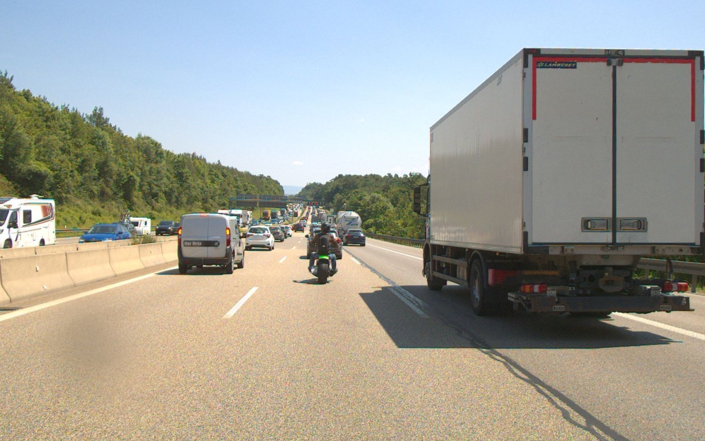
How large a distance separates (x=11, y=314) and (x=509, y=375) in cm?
872

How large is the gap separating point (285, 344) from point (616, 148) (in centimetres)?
507

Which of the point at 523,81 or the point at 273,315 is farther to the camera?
the point at 273,315

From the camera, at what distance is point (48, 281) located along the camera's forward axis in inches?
597

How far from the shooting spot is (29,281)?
1418 cm

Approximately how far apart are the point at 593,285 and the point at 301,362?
602 cm

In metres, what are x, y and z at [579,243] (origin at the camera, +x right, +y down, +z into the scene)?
(3.01, 0.29, 9.10)

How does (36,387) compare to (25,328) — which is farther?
(25,328)

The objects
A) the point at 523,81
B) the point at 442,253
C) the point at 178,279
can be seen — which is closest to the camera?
the point at 523,81

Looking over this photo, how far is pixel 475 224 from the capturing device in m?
12.5

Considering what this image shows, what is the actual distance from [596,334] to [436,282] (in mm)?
6507

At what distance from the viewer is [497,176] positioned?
11088 millimetres

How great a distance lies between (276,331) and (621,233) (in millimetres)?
5021

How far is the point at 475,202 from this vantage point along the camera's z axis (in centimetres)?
1257

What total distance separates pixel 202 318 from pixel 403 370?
5.06 m

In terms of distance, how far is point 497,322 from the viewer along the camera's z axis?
38.0ft

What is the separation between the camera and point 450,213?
14900 mm

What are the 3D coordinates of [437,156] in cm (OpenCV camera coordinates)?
(202, -144, 1619)

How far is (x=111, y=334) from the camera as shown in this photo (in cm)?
972

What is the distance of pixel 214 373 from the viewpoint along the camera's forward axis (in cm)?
716

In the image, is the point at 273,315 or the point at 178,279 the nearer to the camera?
the point at 273,315

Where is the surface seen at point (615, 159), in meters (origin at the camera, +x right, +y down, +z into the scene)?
(3.51, -0.78, 9.20)

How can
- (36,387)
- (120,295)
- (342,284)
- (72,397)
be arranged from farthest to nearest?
(342,284) → (120,295) → (36,387) → (72,397)
